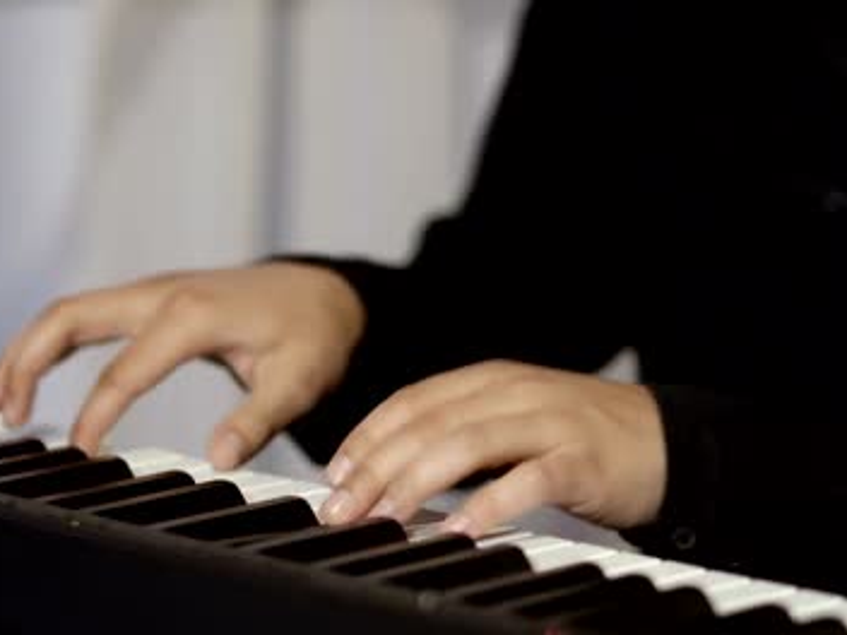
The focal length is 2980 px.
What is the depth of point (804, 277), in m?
1.784
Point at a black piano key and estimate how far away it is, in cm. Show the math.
Pixel: (333, 539)
Opposite edges: (246, 549), (403, 530)
Size in pixels = sqrt((403 - 246)^2 + (549 - 530)^2) = 158 px
Real size ≈ 6.5 cm
Depth = focal length * real size / size in pixels = 2980 * 6.5 / 158 = 122.6 cm
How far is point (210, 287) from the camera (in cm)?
165.0
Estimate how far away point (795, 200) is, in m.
1.781
